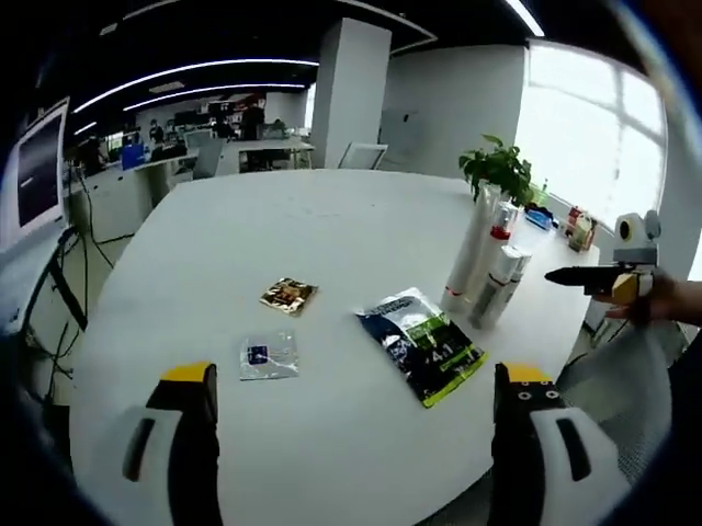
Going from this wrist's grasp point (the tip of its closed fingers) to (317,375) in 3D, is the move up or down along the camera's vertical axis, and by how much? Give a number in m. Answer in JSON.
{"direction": "down", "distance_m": 0.068}

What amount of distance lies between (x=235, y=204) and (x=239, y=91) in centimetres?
581.3

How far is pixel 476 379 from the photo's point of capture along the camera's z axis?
0.226 meters

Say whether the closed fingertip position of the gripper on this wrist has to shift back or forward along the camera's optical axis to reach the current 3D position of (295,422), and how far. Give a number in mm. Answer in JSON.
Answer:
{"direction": "forward", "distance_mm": 48}

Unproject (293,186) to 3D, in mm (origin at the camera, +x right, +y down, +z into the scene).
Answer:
(-221, -270, 775)

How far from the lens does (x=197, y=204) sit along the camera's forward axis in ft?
1.888

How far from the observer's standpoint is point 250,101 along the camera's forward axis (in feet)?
13.953

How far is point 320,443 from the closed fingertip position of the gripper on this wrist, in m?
0.119

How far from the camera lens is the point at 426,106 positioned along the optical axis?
8.577 ft

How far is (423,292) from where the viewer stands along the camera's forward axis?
36.3 cm

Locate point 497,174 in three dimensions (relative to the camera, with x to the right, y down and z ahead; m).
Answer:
(0.596, -0.369, 0.791)

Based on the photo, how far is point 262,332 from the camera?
257 millimetres

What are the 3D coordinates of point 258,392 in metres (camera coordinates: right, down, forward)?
(-0.097, 0.130, 0.191)

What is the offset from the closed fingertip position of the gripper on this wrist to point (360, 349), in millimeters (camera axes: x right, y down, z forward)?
(8, 50, 133)

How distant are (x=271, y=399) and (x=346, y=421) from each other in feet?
0.247

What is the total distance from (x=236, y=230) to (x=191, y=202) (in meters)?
0.324

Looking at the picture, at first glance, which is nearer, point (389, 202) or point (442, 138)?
point (389, 202)

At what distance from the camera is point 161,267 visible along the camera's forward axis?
0.317 metres

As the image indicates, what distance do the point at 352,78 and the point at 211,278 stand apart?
2.955 m

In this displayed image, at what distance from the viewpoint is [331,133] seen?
2.516m

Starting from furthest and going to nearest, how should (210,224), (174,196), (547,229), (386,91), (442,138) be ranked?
(386,91), (442,138), (547,229), (174,196), (210,224)

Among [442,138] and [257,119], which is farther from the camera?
[257,119]

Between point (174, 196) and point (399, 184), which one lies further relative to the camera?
point (399, 184)

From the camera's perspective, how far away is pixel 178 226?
1.483 ft

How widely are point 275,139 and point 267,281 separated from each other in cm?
366.9

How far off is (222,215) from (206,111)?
5.221m

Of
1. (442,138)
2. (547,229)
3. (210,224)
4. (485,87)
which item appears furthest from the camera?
(442,138)
